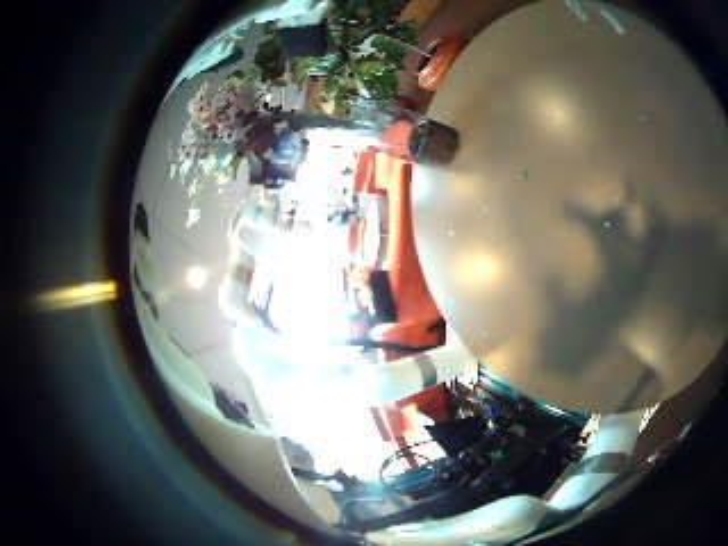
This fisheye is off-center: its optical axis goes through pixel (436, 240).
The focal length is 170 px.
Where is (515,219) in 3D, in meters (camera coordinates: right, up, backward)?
(0.129, 0.035, -0.267)

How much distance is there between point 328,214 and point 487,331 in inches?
209.61

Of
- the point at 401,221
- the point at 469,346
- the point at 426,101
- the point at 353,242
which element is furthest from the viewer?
the point at 353,242

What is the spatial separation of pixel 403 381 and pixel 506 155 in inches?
20.20

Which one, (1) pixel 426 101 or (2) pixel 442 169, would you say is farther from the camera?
(1) pixel 426 101

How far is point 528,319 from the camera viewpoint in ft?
0.772

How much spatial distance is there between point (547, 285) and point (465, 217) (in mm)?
213

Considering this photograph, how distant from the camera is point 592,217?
166 mm

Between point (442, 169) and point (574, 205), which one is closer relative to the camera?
point (574, 205)

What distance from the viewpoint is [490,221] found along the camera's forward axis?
0.310 metres

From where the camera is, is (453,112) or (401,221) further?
(401,221)

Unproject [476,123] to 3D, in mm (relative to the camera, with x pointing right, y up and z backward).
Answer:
(88, 262, -332)

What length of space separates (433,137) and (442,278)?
34.0 centimetres

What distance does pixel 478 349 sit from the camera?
31.6 cm

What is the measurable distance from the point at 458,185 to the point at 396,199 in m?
0.740

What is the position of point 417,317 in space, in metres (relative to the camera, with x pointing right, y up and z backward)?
(-0.146, -0.566, -1.183)

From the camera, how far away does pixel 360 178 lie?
10.017 ft

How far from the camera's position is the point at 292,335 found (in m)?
2.795

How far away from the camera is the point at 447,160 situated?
40.1 cm

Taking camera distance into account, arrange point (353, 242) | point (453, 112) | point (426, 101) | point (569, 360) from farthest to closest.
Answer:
point (353, 242) → point (426, 101) → point (453, 112) → point (569, 360)

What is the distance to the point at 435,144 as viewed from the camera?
356 millimetres

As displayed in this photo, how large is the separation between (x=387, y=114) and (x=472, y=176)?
21.9 centimetres

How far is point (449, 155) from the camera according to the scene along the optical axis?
0.392 meters
